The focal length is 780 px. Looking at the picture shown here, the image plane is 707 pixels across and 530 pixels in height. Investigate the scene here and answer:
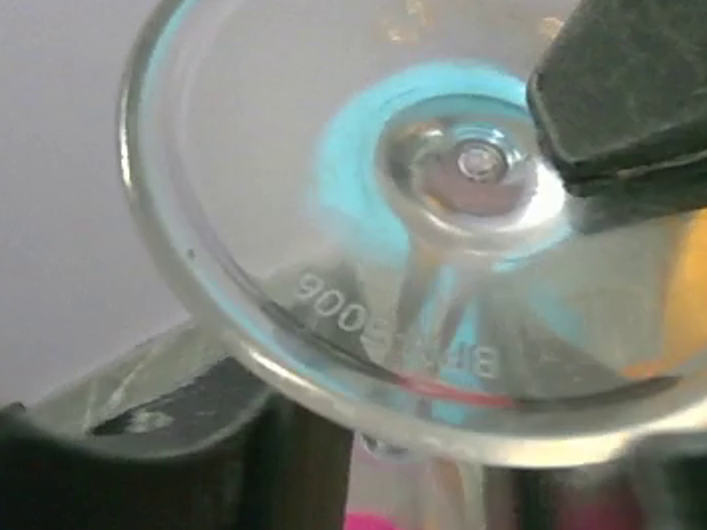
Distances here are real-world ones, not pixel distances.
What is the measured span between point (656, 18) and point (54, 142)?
0.696m

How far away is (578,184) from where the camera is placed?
0.076 meters

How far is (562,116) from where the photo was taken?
0.244 feet

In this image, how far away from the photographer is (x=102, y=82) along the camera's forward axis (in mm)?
688

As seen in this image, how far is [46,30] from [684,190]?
26.11 inches

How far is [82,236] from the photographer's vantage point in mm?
763

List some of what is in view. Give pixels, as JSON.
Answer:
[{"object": "clear stemmed wine glass", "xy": [397, 230]}]

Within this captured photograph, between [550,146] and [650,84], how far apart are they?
1.2 cm

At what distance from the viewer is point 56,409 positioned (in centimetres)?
80.8

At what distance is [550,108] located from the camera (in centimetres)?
7.5

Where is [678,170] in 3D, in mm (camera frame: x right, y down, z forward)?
(33, -10, 77)

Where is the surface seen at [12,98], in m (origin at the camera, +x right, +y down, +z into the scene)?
(-0.280, -0.139, 0.672)

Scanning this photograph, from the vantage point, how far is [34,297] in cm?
78.3

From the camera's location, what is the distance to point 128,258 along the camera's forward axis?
0.792 meters

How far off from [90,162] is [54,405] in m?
0.251
